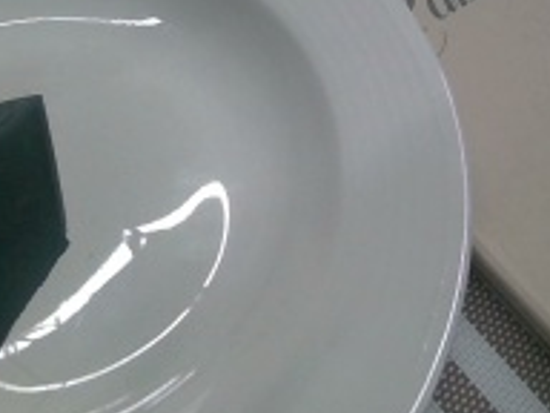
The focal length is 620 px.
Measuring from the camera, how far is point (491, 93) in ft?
0.65

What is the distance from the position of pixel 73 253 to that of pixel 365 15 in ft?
0.33

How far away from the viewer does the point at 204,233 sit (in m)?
0.17

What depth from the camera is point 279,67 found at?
0.17 metres

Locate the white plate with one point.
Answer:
(156, 159)

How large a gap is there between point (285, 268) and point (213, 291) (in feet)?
0.06

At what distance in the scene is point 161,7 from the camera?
0.613ft

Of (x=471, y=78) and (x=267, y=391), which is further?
(x=471, y=78)

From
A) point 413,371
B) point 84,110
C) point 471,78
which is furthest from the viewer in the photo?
point 471,78

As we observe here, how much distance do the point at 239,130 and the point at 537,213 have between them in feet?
0.30

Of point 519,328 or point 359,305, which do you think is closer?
point 359,305

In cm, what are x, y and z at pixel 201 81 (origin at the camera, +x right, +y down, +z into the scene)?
(-2.1, -3.7, 18.4)

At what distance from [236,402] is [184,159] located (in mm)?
69

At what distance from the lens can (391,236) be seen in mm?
145

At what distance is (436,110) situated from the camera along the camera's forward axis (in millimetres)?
155

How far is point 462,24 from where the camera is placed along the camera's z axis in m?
0.21

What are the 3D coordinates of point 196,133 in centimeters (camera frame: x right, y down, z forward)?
(-2.2, -2.1, 17.8)

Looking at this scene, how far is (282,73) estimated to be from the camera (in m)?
0.17
